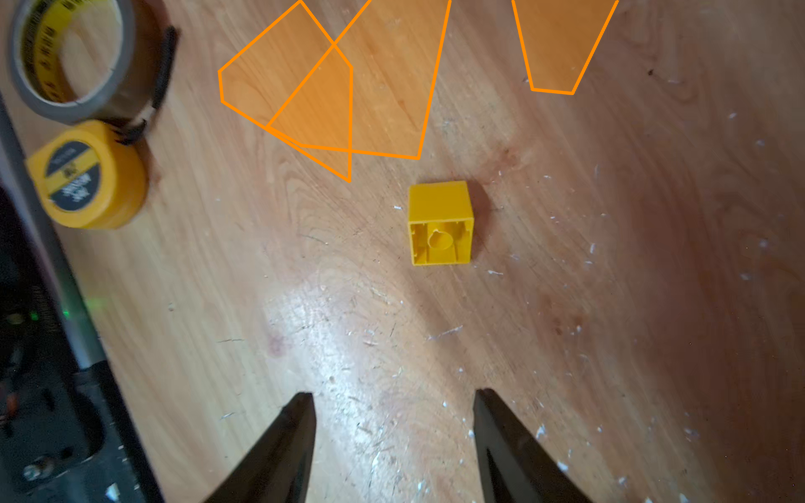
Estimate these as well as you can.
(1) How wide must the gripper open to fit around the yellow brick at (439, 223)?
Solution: 3.2cm
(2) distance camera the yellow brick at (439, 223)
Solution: 13.7cm
